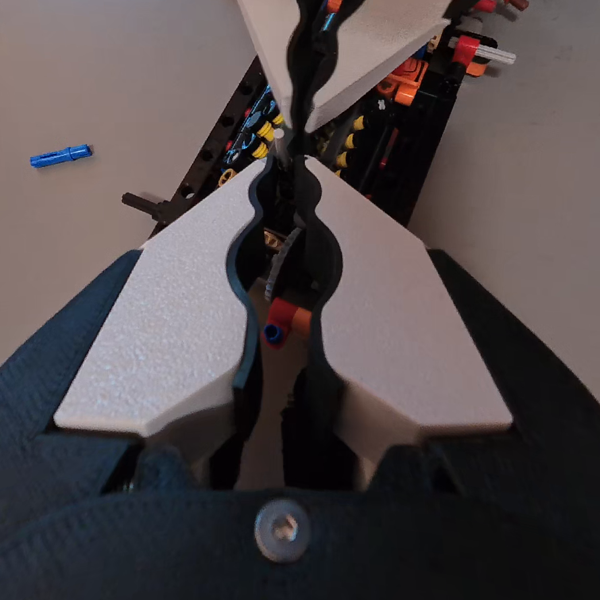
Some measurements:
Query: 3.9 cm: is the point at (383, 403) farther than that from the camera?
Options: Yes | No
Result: Yes
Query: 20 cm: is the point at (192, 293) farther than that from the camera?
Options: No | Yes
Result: No
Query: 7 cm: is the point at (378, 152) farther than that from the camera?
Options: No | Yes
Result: Yes
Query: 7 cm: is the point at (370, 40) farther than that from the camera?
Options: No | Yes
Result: Yes
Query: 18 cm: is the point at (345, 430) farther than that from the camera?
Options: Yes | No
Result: No
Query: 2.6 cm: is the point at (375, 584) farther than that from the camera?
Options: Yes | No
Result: Yes
